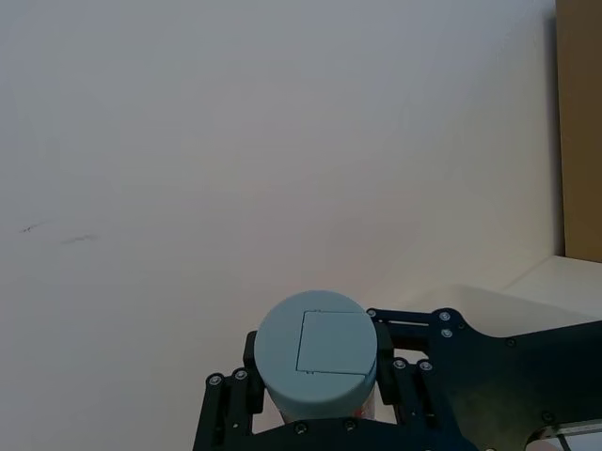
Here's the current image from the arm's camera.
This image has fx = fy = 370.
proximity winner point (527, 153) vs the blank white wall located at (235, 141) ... The blank white wall located at (235, 141).
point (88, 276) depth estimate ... 14.2 inches.
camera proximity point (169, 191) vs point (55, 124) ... Point (55, 124).
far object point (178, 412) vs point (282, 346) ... Point (178, 412).
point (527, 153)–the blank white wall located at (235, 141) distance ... 24.2 inches.
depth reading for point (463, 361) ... 7.5 inches.
